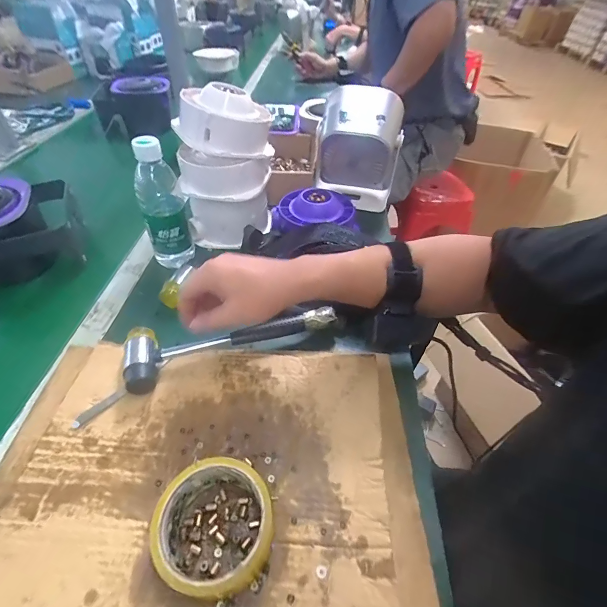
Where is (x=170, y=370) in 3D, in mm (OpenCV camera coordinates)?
(-156, 79, 403)

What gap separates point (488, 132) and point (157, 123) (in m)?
1.462

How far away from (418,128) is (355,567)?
1.211m

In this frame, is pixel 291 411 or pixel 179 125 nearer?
pixel 291 411

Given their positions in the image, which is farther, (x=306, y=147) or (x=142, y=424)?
(x=306, y=147)

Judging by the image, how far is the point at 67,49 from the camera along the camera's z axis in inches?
47.96

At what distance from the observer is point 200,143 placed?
48.1 centimetres

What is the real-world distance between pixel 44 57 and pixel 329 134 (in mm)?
1195

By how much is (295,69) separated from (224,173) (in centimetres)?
106.2

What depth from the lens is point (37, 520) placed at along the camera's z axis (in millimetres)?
292

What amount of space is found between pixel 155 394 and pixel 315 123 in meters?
0.637

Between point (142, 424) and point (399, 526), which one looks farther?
point (142, 424)

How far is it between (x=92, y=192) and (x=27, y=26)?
2.571 ft

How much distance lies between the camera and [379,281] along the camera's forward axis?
1.161ft

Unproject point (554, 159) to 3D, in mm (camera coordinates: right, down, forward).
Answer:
(1220, -699, 1675)

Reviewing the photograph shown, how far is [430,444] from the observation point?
1.102m

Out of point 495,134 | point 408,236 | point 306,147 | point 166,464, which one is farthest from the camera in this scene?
point 495,134

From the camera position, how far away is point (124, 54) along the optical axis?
117.7cm

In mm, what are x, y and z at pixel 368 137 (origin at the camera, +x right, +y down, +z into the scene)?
(105, -267, 554)

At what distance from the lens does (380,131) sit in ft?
1.899

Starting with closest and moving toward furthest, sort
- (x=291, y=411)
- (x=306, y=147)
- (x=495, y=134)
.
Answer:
(x=291, y=411) < (x=306, y=147) < (x=495, y=134)

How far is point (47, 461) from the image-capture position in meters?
0.326

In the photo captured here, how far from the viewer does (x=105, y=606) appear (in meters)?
0.259
